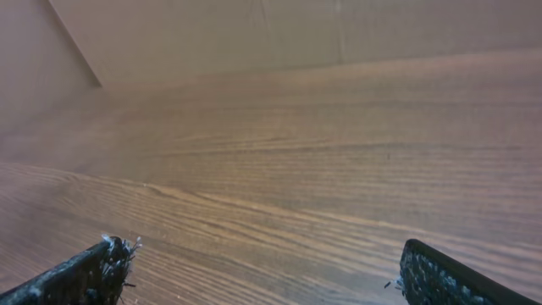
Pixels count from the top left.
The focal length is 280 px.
Tell me the distance from the viewpoint to the point at (171, 190). A rough figure will do.
Answer:
Around 37 centimetres
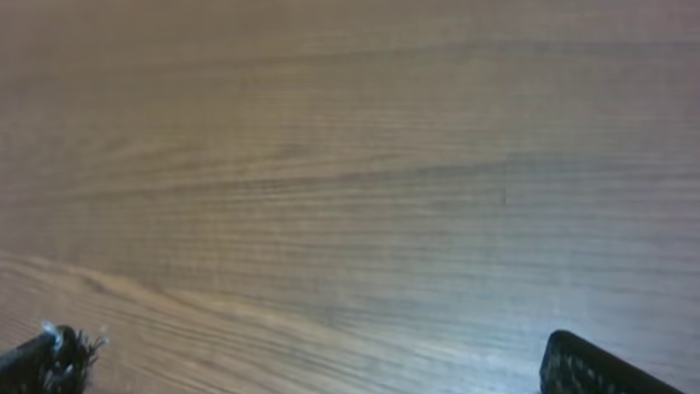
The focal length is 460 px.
Tell me the distance from the viewpoint to the point at (105, 321). A rough figure will do.
Answer:
Around 32 centimetres
